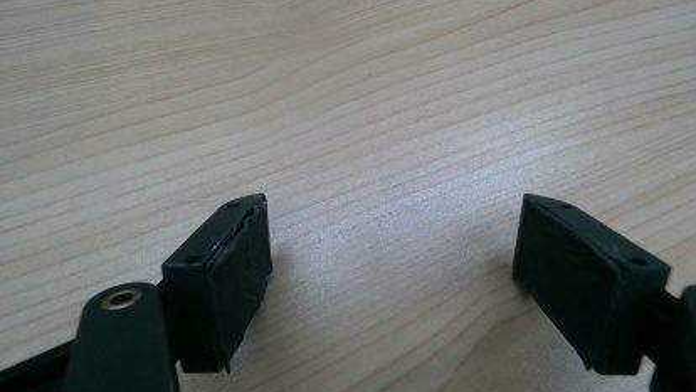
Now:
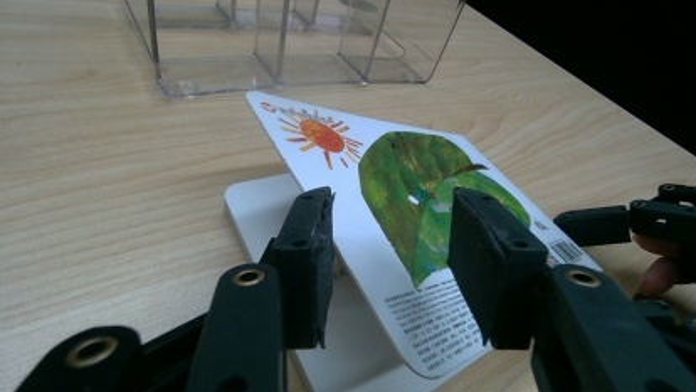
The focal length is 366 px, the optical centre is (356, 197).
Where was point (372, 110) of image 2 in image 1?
out of view
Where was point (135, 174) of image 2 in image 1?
[430, 34]
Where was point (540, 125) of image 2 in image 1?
out of view
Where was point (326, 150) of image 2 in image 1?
out of view
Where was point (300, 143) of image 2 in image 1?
out of view
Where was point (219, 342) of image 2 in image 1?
on the gripper
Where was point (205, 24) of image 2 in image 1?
out of view
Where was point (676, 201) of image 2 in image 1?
moved
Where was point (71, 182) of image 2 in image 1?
[370, 48]
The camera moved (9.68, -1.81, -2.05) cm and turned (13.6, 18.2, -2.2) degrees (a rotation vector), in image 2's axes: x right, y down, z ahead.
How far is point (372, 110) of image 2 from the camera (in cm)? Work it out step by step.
Match in image 1: out of view, so can't triangulate
Depth by eye ~ 29.6 cm
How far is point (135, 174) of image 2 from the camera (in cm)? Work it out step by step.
Match in image 1: (430, 34)
Lens distortion: small
With the camera's turn undone = (430, 34) rotated by (-13.6, -18.2, 2.2) degrees = (315, 132)
Parallax in x = 315 - 135 = 180 px
Pixels from centre = 315 - 356 = -41 px
Depth = (focal length * move right - pixels from centre * move ahead) / parallax = (366 * 9.68 - (-41) * (-2.05)) / 180 = (3542.88 - 84.05) / 180 = 3458.83 / 180 = 19.2 cm
